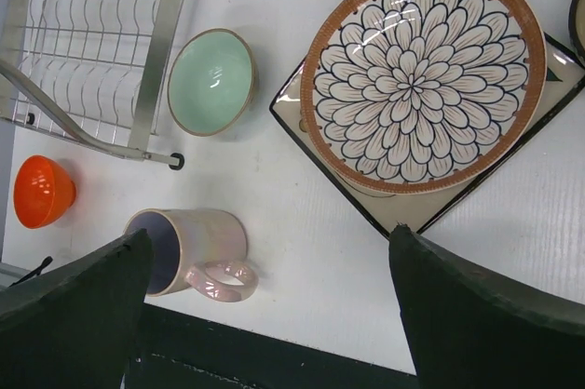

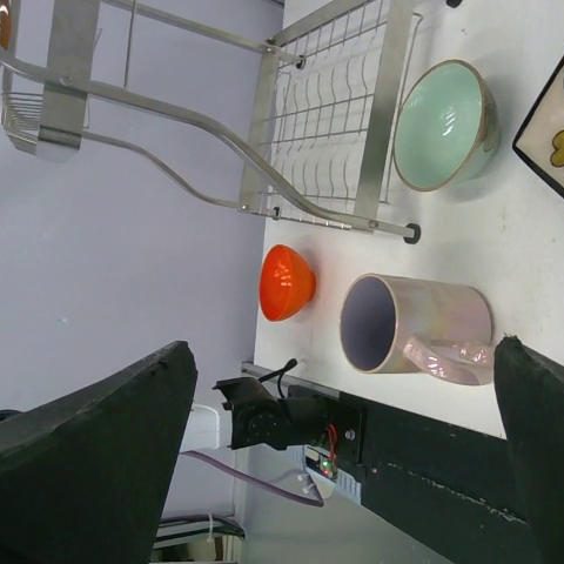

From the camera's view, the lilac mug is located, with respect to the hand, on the right.
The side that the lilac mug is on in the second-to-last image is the left.
